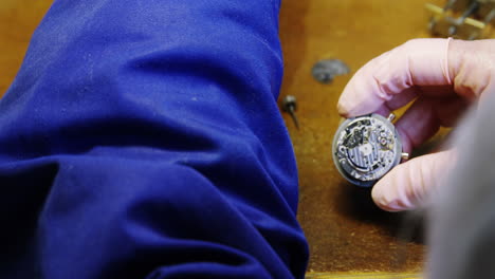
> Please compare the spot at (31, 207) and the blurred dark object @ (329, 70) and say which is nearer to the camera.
the spot at (31, 207)
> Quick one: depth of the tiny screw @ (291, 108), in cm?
approximately 29.3 cm
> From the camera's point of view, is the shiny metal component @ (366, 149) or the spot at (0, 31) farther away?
the spot at (0, 31)
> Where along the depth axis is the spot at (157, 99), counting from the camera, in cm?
approximately 21.9 cm
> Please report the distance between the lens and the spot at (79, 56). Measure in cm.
approximately 22.9 cm
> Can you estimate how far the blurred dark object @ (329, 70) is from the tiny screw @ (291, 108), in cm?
approximately 3.0 cm
